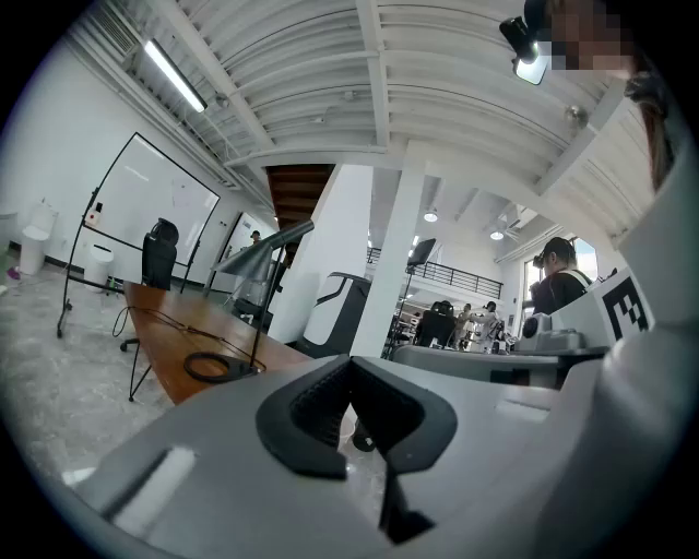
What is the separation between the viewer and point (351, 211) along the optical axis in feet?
8.760

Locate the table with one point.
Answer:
(164,318)

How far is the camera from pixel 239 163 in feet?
7.140

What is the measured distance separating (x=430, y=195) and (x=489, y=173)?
3.227m

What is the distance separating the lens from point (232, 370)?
14.64 inches

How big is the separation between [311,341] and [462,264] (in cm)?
679.6

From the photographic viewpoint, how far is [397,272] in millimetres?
1206

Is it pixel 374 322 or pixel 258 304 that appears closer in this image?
pixel 374 322

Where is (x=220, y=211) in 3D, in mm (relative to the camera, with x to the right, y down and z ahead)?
(-2867, -1463, 2971)

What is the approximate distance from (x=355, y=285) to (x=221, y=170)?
3277 millimetres

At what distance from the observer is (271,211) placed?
3.799 meters

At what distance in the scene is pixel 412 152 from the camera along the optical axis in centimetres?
146.9

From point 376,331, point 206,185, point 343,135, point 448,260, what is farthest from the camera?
point 448,260

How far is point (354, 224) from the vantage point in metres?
3.043

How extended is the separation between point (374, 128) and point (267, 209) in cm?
363.4

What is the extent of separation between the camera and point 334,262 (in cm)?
257.7

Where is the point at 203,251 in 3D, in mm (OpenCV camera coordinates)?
(-3159, -550, 2879)

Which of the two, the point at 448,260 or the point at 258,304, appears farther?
the point at 448,260
